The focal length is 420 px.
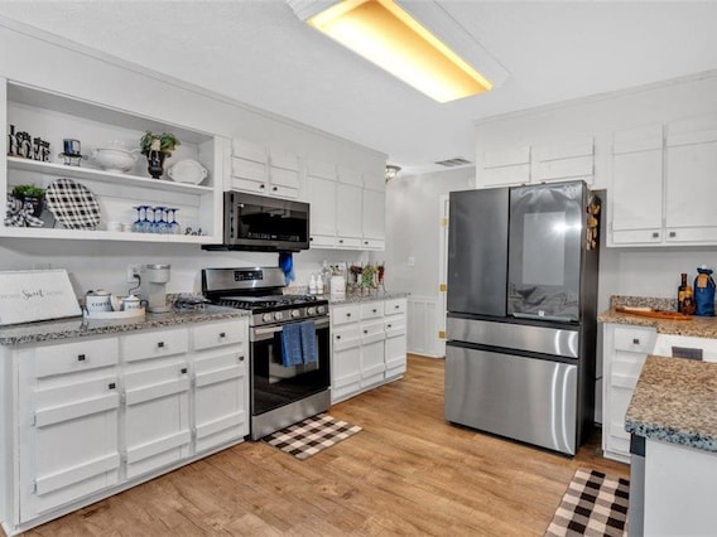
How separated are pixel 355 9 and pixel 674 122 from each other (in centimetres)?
239

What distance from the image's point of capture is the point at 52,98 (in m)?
2.46

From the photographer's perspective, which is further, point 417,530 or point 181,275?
point 181,275

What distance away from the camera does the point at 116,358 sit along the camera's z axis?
90.1 inches

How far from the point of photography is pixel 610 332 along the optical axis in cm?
277

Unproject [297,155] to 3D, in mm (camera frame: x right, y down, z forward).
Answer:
(-550, -1015, 3814)

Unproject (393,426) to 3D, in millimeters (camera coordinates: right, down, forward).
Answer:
(274, 1246, 3325)

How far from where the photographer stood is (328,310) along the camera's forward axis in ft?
11.8

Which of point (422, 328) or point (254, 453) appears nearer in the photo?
point (254, 453)

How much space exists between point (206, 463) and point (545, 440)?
7.40 feet

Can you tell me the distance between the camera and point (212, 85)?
3021 mm

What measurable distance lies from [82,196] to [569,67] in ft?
10.5

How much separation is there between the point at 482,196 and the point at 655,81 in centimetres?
140

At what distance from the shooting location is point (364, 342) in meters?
4.02

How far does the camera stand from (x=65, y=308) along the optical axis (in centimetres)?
245

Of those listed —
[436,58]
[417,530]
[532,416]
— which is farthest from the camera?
[532,416]

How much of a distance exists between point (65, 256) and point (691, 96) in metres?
4.25

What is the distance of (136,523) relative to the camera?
82.9 inches

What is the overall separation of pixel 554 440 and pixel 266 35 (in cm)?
311

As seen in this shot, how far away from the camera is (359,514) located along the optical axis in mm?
2195

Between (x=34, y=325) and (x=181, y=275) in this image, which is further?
(x=181, y=275)

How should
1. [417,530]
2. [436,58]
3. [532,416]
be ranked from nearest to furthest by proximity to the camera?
1. [417,530]
2. [436,58]
3. [532,416]

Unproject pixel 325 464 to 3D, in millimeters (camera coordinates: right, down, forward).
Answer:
(-213, 1255, 2710)
